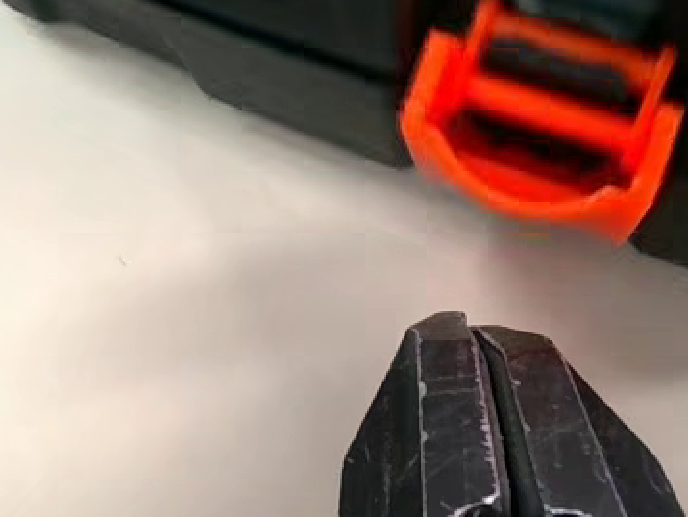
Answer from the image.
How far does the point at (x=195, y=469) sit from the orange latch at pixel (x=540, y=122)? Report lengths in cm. Approximately 6.6 centimetres
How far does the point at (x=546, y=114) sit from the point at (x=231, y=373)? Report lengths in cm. Approximately 5.8 centimetres
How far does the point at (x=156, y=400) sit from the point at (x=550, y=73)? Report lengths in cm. Approximately 7.1 centimetres
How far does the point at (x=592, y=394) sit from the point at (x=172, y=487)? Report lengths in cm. Approximately 6.2 centimetres
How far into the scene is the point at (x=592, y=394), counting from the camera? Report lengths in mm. Approximately 71 millimetres
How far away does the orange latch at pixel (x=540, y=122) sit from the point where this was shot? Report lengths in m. Approximately 0.087 metres
